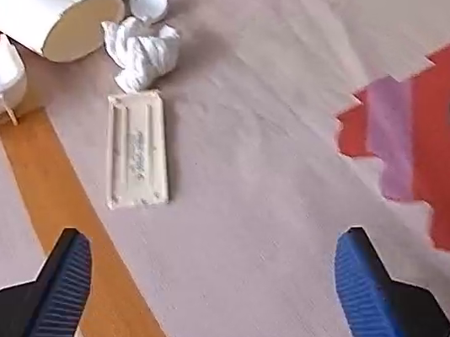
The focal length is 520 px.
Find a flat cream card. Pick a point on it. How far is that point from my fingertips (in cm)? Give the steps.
Where the fingertips would meet: pixel (213, 247), depth ≈ 13.1 cm
Flat cream card: pixel (140, 149), depth ≈ 21.7 cm
Forward = object depth − fingertip depth = 21.7 − 13.1 = 8.6 cm
Right of the fingertips ≈ -3.1 cm
Down from the fingertips ≈ -1.9 cm
Straight-line distance = √(forward² + right² + down²) = √(8.6² + (-3.1)² + (-1.9)²) = 9.3 cm
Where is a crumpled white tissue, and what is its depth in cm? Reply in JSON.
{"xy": [142, 55], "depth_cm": 23.5}
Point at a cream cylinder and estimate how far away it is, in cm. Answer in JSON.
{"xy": [39, 18], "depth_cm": 24.6}
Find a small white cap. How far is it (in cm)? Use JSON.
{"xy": [148, 2], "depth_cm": 27.9}
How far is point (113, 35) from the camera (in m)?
0.248
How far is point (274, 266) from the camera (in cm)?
17.5
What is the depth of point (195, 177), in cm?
20.6
